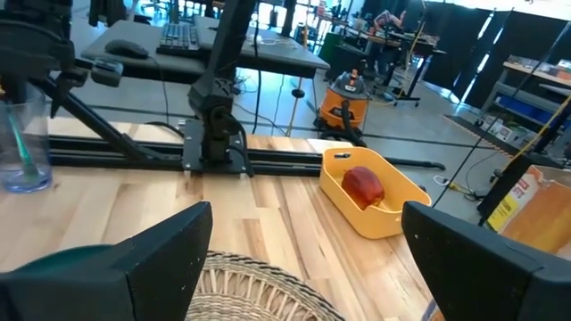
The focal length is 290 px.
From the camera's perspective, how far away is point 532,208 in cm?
24.3

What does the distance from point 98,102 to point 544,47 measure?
221.05 inches

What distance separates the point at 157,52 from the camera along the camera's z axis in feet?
3.109

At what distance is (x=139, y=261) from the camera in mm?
61

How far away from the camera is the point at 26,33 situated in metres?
0.309

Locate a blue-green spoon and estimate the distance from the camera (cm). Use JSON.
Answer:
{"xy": [19, 142], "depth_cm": 40.4}

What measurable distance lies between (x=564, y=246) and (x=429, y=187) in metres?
2.468

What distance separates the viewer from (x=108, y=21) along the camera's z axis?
9.580ft

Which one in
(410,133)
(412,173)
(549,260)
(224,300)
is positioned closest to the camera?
(549,260)

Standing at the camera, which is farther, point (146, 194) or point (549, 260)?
point (146, 194)

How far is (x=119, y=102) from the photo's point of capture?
249.3cm

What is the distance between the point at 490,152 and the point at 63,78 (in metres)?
4.362

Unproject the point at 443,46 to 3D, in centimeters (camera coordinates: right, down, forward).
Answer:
(261.5, -188.4, 465.4)

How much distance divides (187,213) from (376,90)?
15.917ft

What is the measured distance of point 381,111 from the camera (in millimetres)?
4027

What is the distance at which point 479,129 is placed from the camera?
4.241 m

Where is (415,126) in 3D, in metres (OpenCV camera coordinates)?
(1.761, -0.482, 3.835)

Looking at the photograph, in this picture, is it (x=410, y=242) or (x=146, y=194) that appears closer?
(x=410, y=242)
